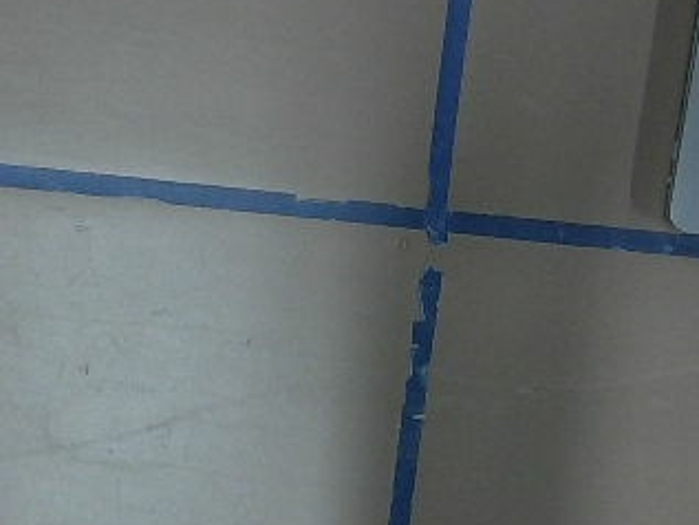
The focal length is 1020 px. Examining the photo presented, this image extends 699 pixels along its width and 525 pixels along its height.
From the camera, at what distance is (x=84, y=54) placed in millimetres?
442

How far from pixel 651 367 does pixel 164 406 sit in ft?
0.732

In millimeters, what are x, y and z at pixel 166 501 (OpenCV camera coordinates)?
(-86, 113, 476)

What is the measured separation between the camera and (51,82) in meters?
0.444

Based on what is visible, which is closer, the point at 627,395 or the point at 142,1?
the point at 142,1

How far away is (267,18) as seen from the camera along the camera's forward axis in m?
0.443

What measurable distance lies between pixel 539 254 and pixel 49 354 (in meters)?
0.227

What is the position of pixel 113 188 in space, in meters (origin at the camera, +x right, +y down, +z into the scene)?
(-0.105, -0.033, 0.451)

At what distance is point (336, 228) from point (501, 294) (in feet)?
0.264

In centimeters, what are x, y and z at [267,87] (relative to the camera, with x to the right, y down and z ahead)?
(-3.6, -7.7, 44.8)

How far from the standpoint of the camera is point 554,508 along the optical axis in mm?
482

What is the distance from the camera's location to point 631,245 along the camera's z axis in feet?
1.522

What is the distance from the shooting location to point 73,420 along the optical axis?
0.468 m

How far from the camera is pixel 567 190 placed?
459mm

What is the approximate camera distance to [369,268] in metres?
0.462

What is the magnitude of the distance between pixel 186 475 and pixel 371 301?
12.0 centimetres

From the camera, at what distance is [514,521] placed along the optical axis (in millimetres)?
483

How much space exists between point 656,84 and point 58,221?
0.270 m

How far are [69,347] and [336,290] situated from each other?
12.5 cm
